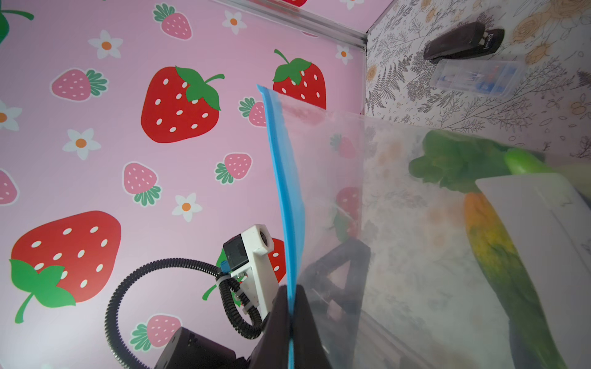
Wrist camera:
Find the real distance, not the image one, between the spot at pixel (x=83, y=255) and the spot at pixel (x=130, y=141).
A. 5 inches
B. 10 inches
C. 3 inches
B
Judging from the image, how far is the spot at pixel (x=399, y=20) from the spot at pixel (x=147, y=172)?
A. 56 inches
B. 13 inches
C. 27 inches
C
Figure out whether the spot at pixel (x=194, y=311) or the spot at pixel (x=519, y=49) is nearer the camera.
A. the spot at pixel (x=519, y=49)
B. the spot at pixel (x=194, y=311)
A
